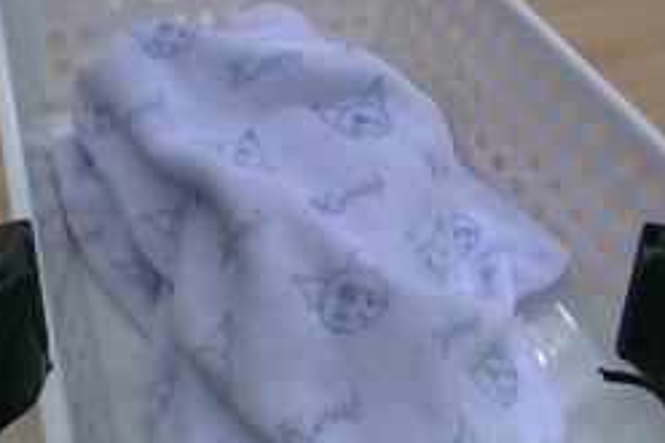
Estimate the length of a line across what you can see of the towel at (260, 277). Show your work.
True span ≈ 18.8 cm
Edge pixels: (100, 277), (556, 277)
Span in pixels = 556 - 100 = 456 px
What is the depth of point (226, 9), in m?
0.289
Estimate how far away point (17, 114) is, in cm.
18.3
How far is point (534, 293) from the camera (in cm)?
25.0
